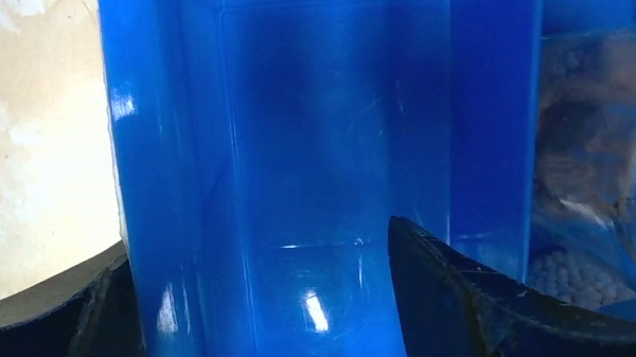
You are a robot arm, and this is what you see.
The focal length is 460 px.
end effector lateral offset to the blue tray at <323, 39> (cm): 1.5 to the right
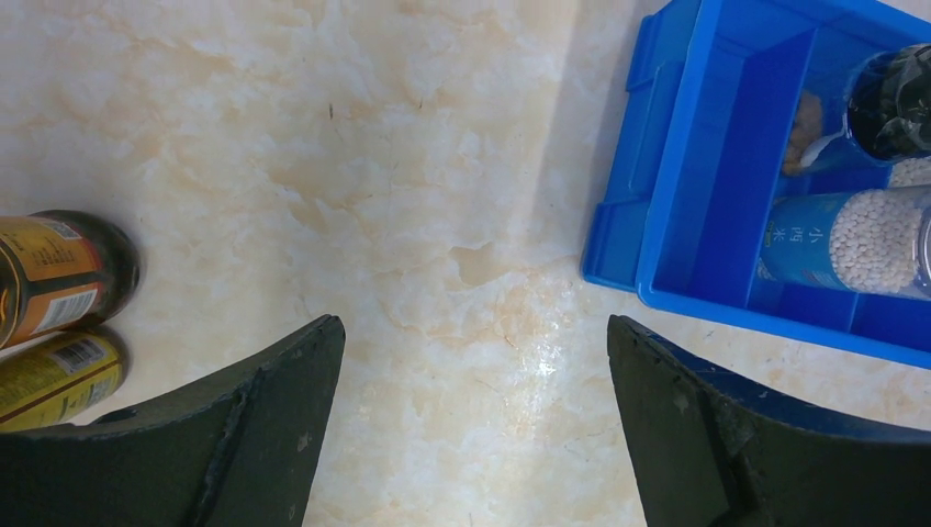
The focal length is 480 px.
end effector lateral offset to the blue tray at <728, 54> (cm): 18.5 to the right
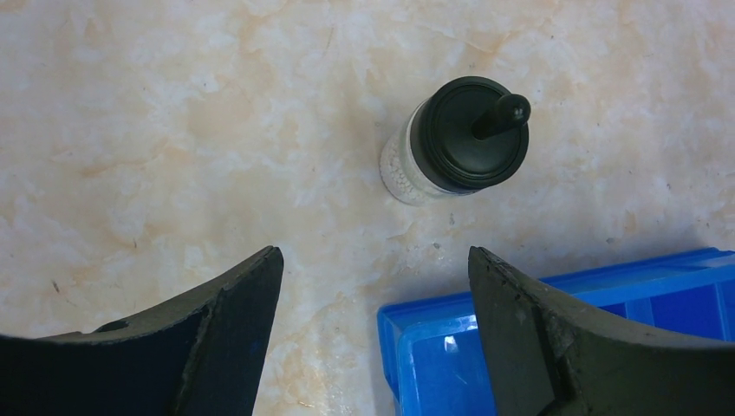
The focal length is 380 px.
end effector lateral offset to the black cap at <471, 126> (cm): 5.1 to the right
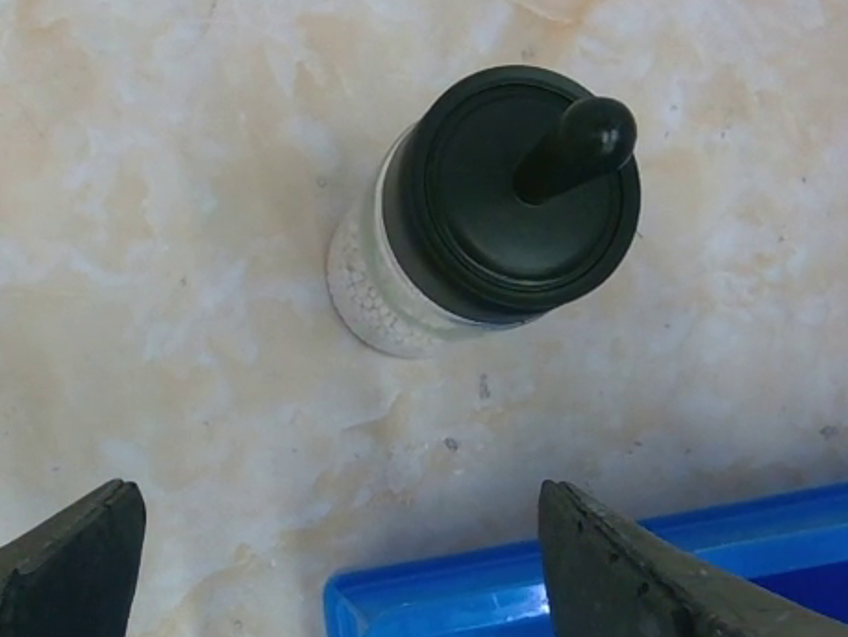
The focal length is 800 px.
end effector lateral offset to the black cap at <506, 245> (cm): 4.1 to the right
